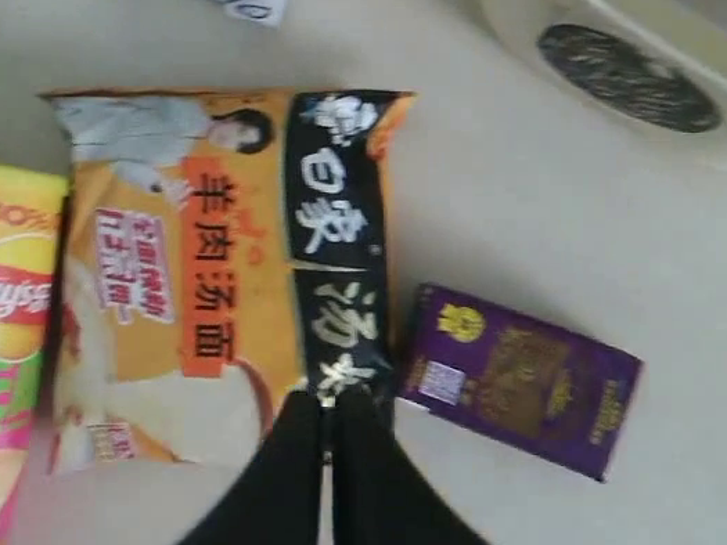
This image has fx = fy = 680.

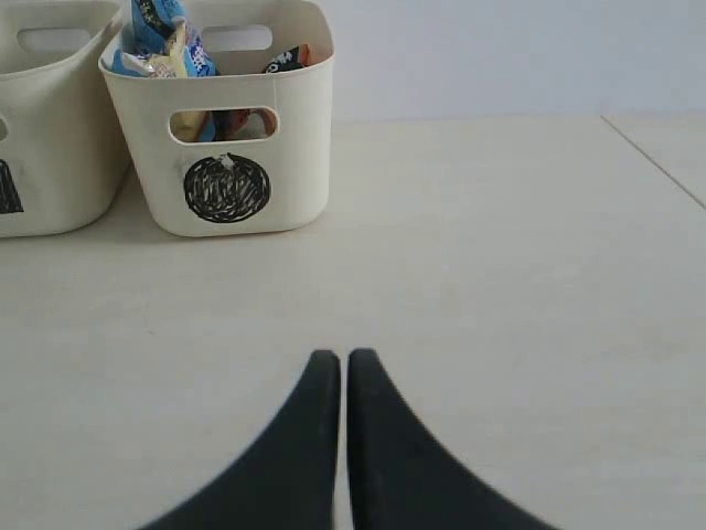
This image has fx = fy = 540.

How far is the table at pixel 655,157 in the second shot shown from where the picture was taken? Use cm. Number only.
59.1

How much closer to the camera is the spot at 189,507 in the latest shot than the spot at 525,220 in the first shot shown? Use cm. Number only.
23.9

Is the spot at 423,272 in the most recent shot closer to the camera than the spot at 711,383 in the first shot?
No

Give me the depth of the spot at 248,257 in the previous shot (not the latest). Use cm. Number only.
25.1

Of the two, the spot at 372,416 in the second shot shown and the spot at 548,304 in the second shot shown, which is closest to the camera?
spot at 372,416 in the second shot shown

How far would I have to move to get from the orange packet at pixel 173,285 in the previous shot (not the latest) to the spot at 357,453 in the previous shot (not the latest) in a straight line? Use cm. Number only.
17.5

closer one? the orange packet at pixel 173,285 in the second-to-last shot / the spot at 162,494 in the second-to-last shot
orange packet at pixel 173,285 in the second-to-last shot

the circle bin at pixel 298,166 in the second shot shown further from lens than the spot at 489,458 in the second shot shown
Yes

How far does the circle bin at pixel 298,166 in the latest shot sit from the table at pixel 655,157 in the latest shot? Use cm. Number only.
40.3

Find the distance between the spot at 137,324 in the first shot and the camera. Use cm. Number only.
25.4

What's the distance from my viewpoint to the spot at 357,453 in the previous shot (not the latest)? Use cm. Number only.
9.3

